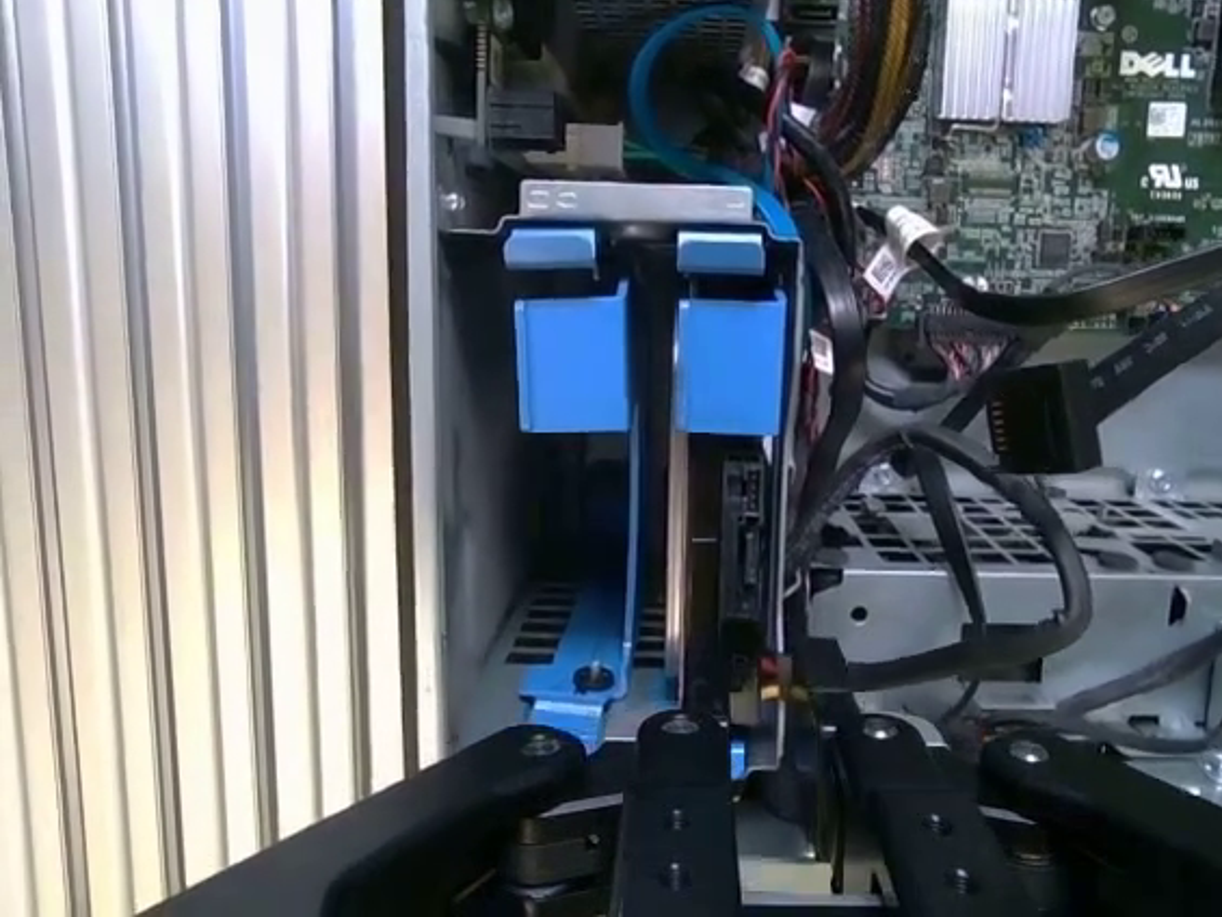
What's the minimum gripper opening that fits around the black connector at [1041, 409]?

Approximately 0.013 metres

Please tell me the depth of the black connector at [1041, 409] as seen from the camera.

Approximately 0.109 metres

